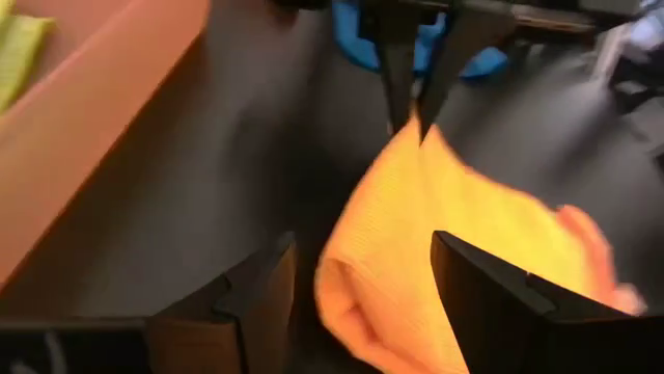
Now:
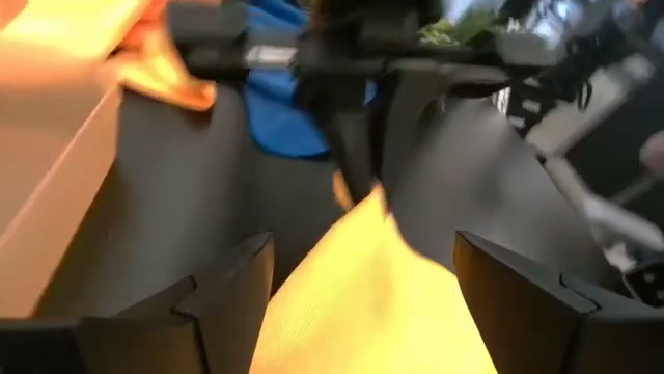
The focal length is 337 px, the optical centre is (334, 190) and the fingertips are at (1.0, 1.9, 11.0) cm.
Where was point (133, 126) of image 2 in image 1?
[223, 13]
